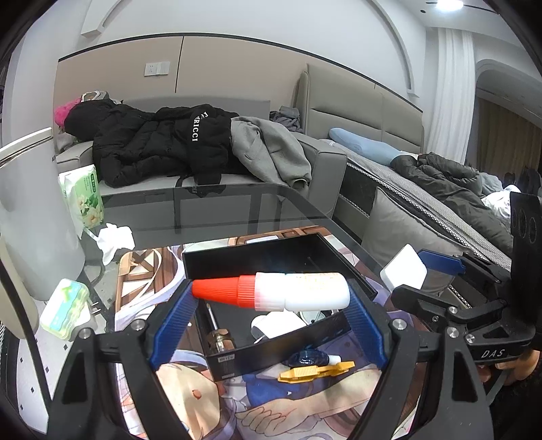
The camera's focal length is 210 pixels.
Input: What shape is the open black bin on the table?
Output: It is rectangular with an open top.
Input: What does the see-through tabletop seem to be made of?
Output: Dark tinted glass
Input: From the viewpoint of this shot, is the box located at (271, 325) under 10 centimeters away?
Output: no
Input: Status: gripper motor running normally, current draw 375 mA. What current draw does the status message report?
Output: 375 mA
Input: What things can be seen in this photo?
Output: There is a bottle with a red cap, a black bin, a printed mat, a glass table, a sofa with jackets on it, a bed and a curtain.
